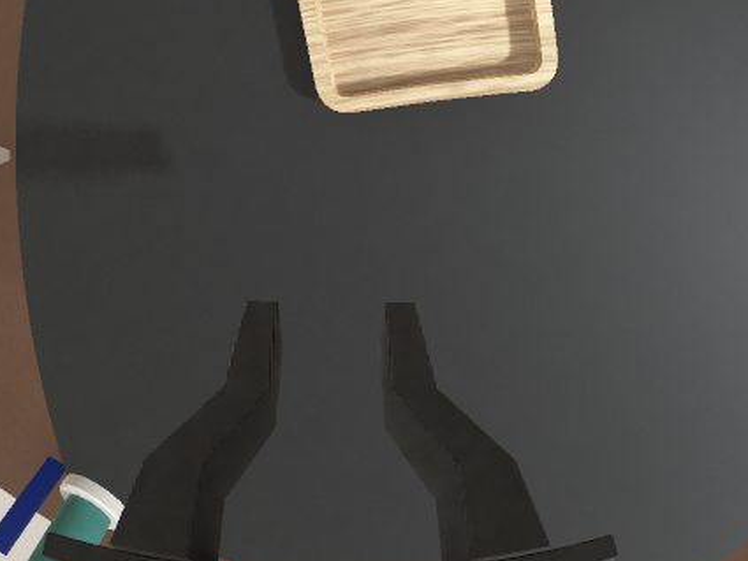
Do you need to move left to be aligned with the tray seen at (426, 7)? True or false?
false
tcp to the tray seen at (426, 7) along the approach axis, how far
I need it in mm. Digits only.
109
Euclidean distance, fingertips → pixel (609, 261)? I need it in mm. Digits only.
162
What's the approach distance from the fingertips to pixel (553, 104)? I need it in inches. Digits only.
3.6
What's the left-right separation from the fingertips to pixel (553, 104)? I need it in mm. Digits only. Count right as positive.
+98
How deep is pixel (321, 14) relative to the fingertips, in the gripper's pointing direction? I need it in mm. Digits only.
113
